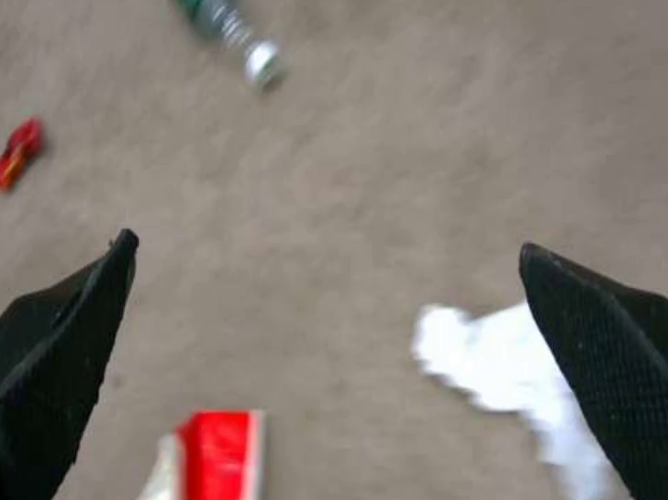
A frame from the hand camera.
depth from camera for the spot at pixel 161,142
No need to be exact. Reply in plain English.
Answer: As far as I can tell, the spot at pixel 161,142 is 453 mm from the camera.
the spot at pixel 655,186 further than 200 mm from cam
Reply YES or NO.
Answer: YES
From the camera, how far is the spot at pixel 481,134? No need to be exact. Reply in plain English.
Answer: The spot at pixel 481,134 sits 489 mm from the camera.
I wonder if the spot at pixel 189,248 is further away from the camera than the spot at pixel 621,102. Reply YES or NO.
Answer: NO
